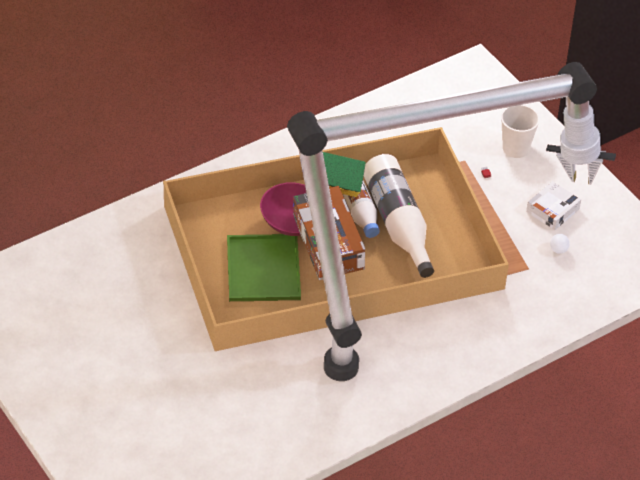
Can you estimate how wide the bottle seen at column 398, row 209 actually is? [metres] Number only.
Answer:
0.07
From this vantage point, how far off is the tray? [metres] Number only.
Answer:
4.25
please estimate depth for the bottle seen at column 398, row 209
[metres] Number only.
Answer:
4.27
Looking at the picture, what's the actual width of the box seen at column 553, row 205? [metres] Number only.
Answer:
0.08
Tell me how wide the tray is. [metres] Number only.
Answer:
0.14
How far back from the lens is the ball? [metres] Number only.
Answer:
4.28
